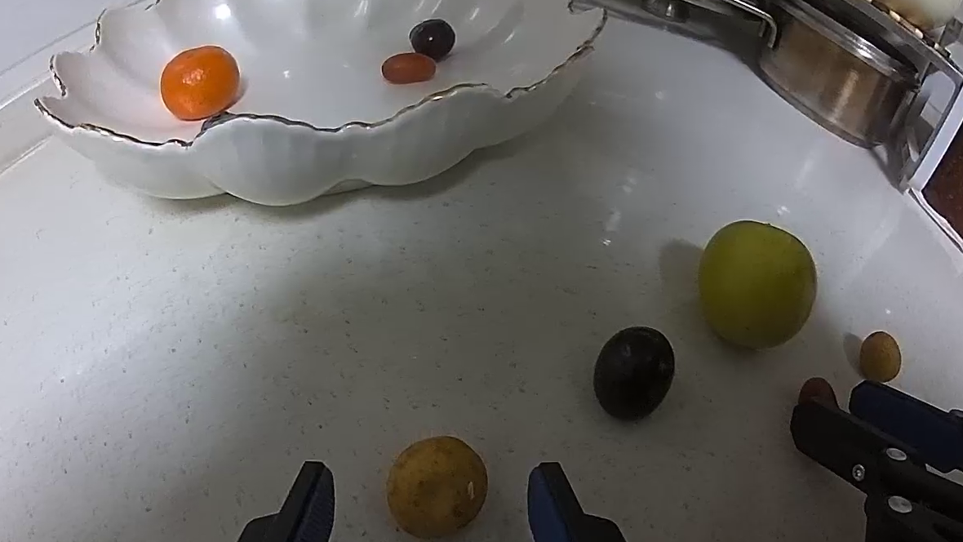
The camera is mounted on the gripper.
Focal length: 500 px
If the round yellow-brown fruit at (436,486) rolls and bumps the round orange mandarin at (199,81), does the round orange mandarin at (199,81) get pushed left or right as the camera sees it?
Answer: left
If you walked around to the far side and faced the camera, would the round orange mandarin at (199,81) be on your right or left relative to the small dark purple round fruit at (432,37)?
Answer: right
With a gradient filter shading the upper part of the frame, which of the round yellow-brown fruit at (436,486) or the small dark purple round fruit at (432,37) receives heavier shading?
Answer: the small dark purple round fruit
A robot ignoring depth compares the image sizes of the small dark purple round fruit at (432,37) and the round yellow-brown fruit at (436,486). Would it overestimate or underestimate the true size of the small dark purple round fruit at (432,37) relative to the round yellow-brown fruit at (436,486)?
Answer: underestimate
